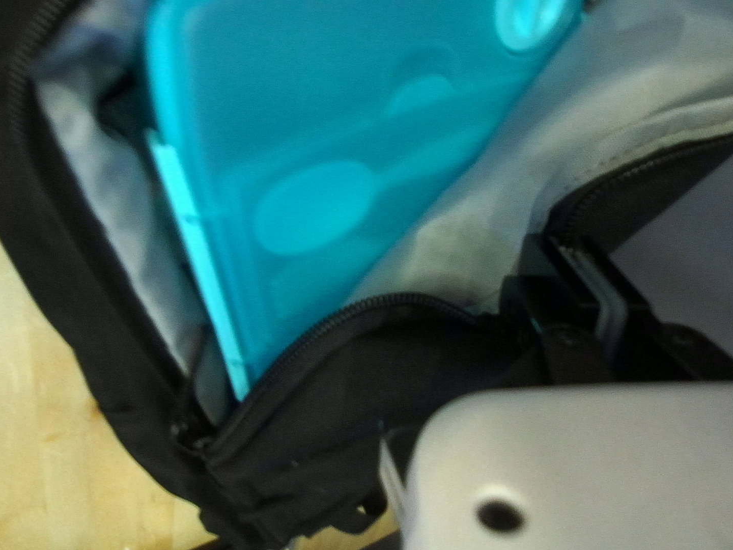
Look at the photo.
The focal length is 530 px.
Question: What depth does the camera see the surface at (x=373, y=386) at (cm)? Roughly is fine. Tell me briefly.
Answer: I'd estimate 16cm.

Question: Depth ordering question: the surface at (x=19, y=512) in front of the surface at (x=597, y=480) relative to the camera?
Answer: No

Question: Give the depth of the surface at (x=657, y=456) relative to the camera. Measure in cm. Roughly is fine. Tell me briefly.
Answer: It's roughly 8cm from the lens.

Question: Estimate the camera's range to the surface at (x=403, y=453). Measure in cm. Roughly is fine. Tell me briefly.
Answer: Depth: 10cm.

